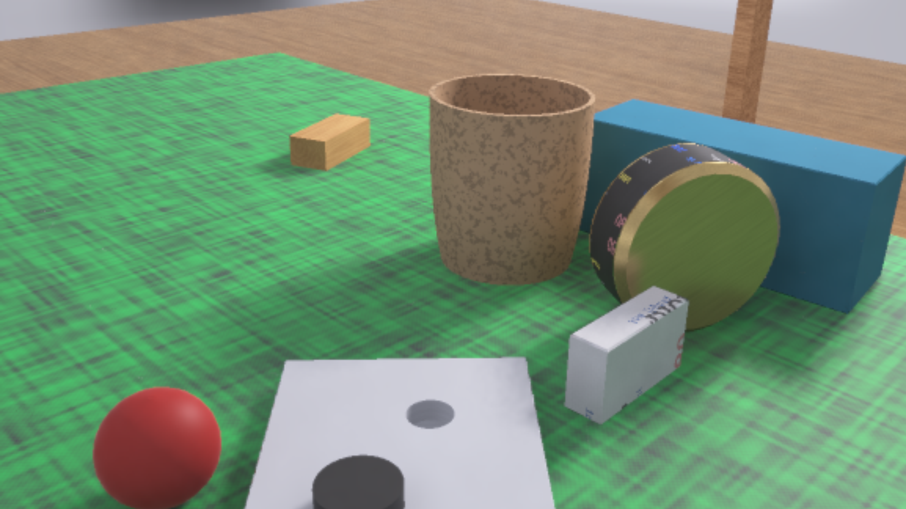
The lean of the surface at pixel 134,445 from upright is 39°.
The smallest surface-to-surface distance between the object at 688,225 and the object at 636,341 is 7 mm.
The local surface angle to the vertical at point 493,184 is 2°.
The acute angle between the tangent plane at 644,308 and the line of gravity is 90°.
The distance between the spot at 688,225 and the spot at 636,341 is 67 mm.
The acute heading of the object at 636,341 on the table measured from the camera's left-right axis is 46°.
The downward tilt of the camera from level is 25°.
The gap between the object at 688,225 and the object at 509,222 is 32 mm.
